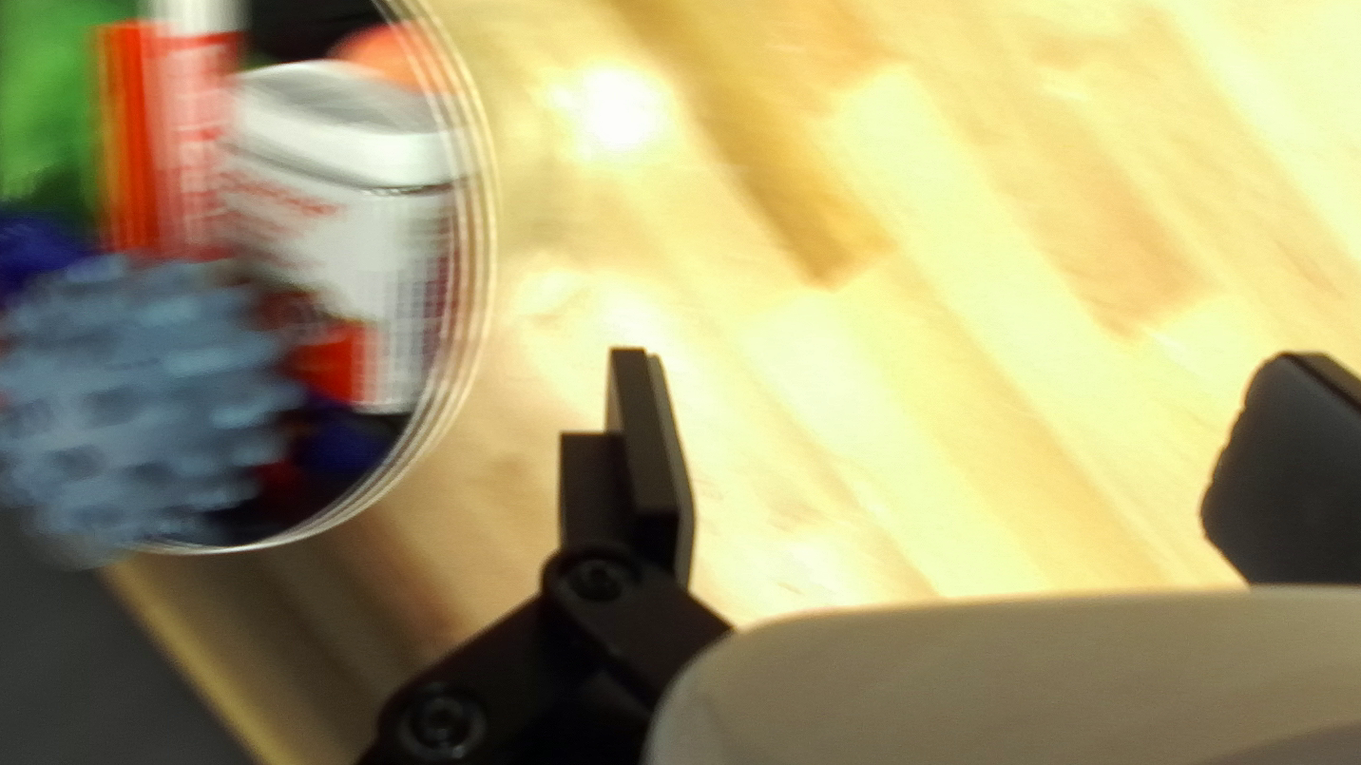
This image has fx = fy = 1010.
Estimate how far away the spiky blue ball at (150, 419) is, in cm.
25.2
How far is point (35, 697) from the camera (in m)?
0.481
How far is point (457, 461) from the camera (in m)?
0.451
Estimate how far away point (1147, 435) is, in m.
0.367
